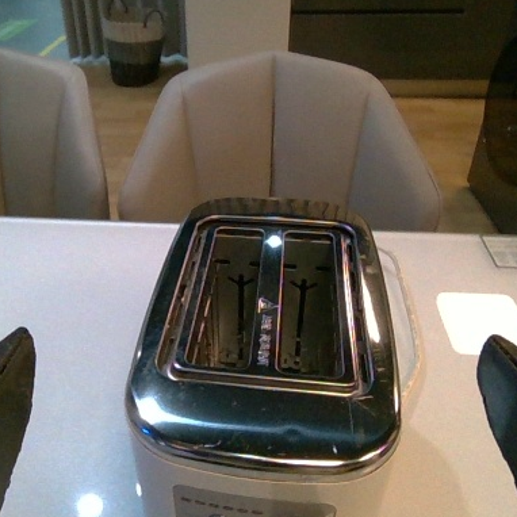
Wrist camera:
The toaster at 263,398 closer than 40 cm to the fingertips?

yes

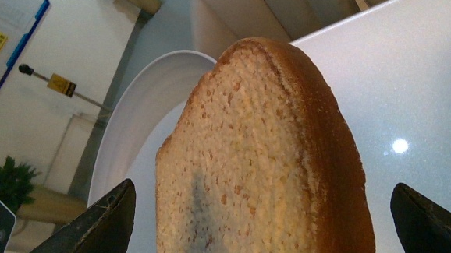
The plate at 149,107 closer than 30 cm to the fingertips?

yes

